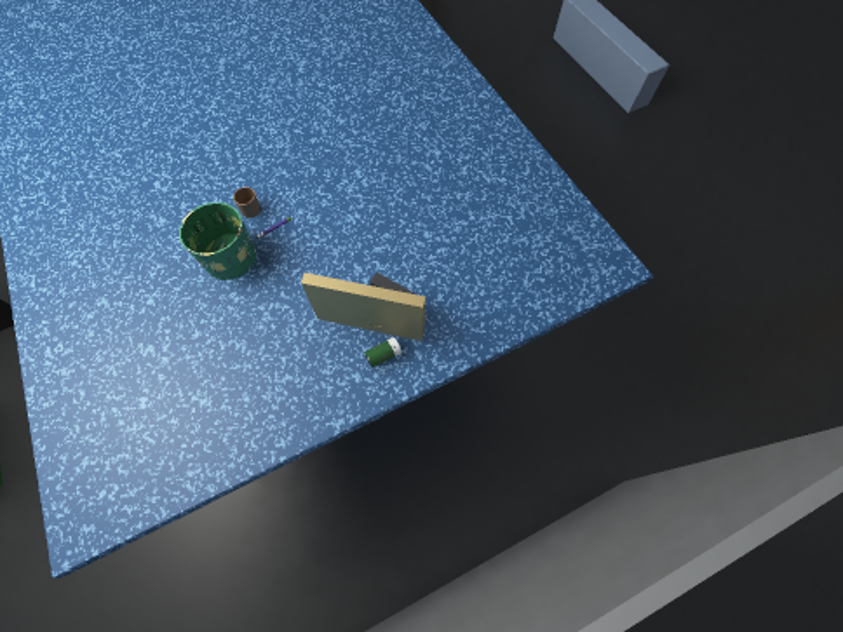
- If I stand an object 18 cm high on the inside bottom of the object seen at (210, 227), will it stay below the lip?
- No.
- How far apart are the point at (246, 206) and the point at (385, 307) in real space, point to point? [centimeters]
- 41 cm.
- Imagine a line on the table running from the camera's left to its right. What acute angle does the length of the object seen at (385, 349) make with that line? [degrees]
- 29°.
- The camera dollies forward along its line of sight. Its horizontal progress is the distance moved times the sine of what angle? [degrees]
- 24°.
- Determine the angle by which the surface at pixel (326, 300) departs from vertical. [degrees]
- 0°.
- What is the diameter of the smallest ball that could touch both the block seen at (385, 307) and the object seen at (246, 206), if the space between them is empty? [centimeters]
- 27 cm.
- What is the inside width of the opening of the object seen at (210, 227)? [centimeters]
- 11 cm.
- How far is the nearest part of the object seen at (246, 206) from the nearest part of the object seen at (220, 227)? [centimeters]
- 4 cm.
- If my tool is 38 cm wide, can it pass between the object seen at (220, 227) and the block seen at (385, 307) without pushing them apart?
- No.
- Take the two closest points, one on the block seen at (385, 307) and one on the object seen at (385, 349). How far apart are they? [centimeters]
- 1 cm.
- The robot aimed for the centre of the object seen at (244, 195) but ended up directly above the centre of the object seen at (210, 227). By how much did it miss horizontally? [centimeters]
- 12 cm.
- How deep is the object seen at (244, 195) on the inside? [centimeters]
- 4 cm.
